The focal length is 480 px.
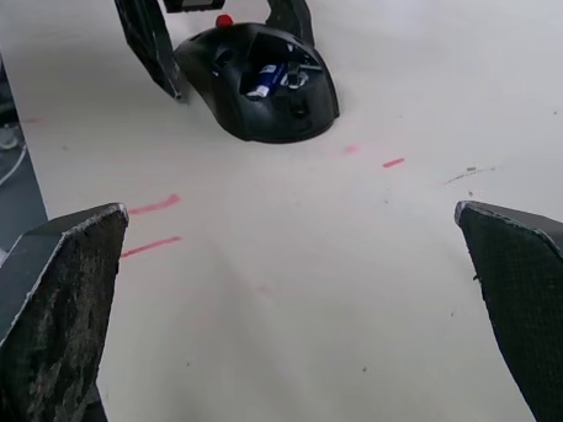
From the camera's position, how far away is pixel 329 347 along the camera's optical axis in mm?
144

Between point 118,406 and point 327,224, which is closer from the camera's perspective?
point 118,406

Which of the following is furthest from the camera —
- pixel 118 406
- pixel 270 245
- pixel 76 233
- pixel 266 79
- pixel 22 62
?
pixel 22 62

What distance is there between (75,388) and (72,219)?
0.027m

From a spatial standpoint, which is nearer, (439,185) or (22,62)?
(439,185)

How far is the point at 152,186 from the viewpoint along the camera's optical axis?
19.7 centimetres

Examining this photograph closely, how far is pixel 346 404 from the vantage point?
0.131m

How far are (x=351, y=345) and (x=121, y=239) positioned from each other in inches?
3.06

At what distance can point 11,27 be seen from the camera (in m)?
0.332

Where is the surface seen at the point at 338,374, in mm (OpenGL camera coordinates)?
(15, -45, -137)

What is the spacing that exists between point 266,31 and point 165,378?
17.0 centimetres

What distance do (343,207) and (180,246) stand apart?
6.4cm

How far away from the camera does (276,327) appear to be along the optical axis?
148mm

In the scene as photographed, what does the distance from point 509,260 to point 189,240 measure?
11.4cm

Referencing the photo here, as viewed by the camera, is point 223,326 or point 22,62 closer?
point 223,326

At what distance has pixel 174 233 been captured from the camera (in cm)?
17.7

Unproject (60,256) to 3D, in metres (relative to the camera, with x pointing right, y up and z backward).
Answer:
(-0.032, -0.007, -0.069)

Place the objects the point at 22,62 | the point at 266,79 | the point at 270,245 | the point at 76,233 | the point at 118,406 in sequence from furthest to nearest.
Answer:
the point at 22,62 → the point at 266,79 → the point at 270,245 → the point at 118,406 → the point at 76,233

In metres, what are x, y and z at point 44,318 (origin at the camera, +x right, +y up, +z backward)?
(-0.031, -0.014, -0.064)

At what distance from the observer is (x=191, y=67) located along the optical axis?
0.809 feet

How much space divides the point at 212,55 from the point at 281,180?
76 millimetres

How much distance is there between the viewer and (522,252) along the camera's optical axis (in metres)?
0.082

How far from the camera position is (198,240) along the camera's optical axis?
0.174m
